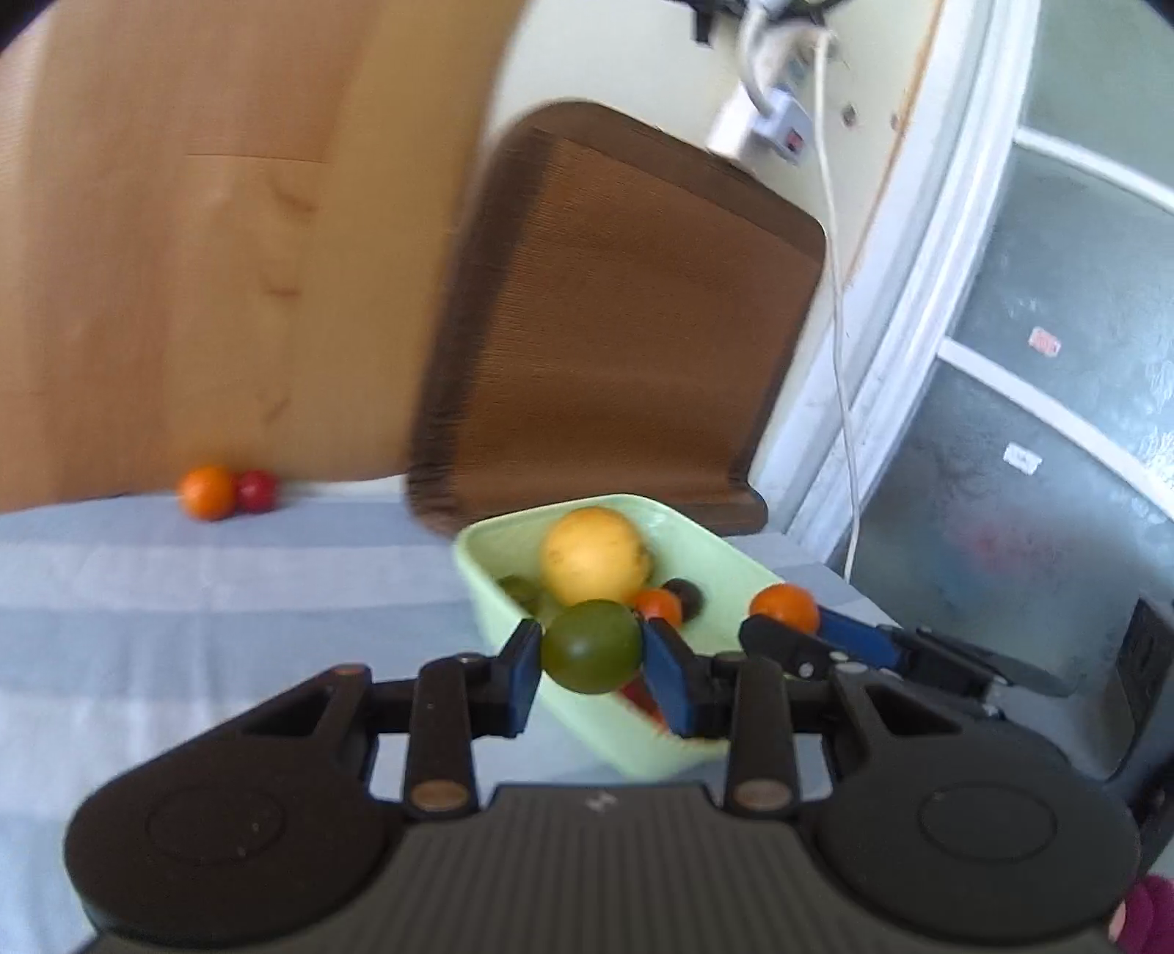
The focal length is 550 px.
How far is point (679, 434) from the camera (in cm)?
51.7
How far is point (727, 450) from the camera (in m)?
0.576
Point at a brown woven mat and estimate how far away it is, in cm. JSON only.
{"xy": [624, 331], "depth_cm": 41.1}
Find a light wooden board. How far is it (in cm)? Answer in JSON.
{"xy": [184, 257], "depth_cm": 22.7}
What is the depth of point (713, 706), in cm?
10.0
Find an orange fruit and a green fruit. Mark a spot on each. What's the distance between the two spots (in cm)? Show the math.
Orange fruit: pixel (210, 492), depth ≈ 28.2 cm
Green fruit: pixel (591, 646), depth ≈ 13.8 cm
Difference across the image ≈ 24.8 cm
Depth difference = 28.2 - 13.8 = 14.4 cm
Total distance = √(difference across the image² + depth difference²) = √(24.8² + 14.4²) = 28.7 cm
